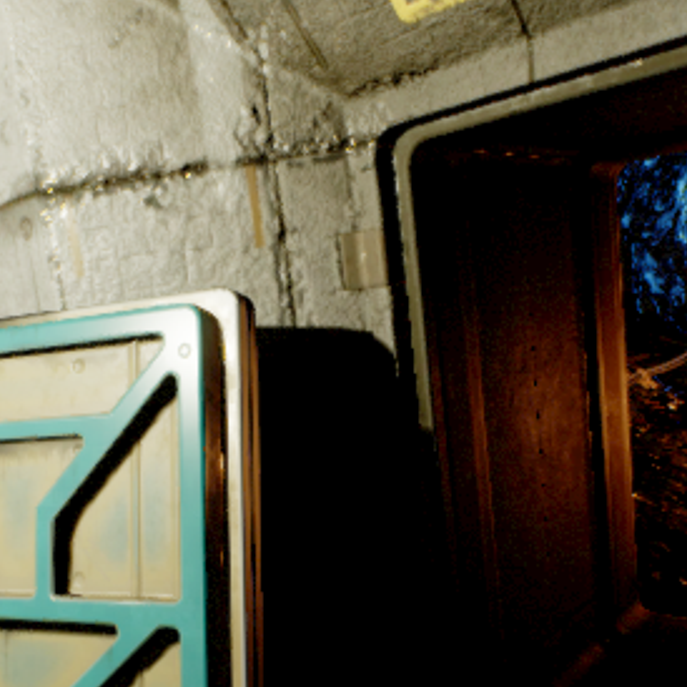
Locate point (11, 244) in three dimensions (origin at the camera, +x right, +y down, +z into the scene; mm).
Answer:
(-1246, -352, 2966)

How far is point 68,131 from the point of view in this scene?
2.80m

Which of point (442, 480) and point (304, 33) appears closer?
point (304, 33)

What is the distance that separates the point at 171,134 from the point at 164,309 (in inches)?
29.6

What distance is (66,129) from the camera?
281cm

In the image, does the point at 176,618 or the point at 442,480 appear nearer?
the point at 176,618

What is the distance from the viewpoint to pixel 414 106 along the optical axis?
8.64 ft

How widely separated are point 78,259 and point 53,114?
489 millimetres

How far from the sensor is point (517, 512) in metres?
3.40

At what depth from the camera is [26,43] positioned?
9.16 feet

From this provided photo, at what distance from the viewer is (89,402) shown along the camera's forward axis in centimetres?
248

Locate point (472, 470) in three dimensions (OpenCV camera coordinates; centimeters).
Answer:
(47, 49, 304)

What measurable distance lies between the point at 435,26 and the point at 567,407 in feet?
6.47

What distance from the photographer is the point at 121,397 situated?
2354mm

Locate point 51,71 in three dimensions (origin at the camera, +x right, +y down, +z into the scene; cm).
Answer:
(-100, -90, 280)

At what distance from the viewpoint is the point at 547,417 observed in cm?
365

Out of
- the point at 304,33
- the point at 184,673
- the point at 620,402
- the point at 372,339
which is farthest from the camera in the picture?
the point at 620,402

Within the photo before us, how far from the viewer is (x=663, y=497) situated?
20.4 feet

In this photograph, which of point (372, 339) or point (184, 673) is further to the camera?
point (372, 339)

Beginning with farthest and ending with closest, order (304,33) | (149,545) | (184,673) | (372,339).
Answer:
(372,339) → (304,33) → (149,545) → (184,673)

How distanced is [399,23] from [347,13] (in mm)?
165

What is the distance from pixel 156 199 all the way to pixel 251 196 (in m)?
0.33

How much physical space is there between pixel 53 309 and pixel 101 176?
0.49m
